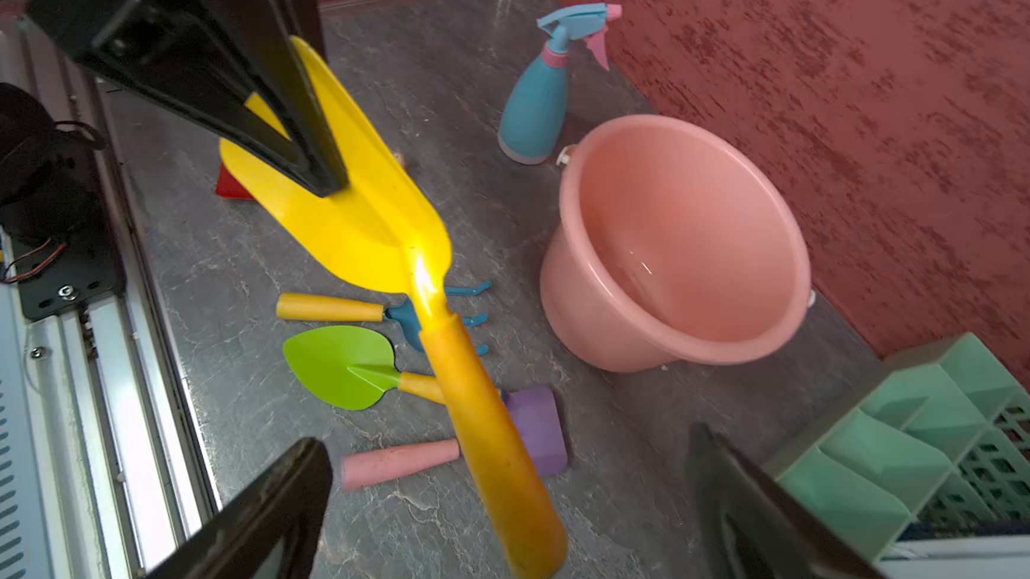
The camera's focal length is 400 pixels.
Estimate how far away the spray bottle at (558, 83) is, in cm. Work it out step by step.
Real size: about 19.4 cm
Edges: (528, 164), (588, 5)
Size in pixels = sqrt((588 - 528)^2 + (164 - 5)^2) = 170 px
Depth = focal length * real size / size in pixels = 400 * 19.4 / 170 = 45.6 cm
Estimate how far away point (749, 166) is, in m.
0.37
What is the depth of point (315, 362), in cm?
38.2
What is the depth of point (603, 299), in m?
0.29
